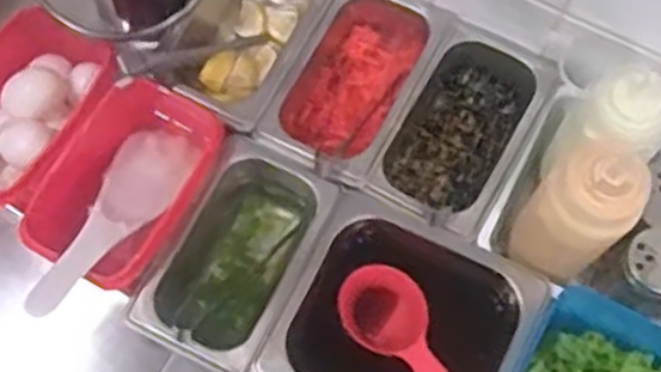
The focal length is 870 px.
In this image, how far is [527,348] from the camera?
634mm

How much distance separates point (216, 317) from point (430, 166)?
228 mm

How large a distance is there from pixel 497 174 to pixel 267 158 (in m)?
0.18

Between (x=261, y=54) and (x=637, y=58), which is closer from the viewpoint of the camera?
(x=637, y=58)

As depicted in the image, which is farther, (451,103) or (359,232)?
(451,103)

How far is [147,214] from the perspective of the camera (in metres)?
0.71

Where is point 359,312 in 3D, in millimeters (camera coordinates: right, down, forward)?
(22, 98, 675)

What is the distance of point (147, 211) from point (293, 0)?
0.793 feet

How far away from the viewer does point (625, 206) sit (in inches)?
22.61

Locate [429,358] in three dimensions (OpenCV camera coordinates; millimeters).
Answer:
(74, 129, 654)

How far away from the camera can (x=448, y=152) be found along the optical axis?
30.26 inches

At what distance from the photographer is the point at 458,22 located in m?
0.75

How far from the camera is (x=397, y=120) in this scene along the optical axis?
718 millimetres

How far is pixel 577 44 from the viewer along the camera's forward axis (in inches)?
27.21

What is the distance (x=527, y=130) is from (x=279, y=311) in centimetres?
24.8

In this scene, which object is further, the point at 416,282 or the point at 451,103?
the point at 451,103

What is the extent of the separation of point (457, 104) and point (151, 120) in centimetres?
26.5

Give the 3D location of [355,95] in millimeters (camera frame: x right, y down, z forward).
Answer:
(22, -81, 779)

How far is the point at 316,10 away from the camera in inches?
29.61

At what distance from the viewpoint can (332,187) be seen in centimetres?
69.2

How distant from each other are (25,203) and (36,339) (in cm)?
16.1
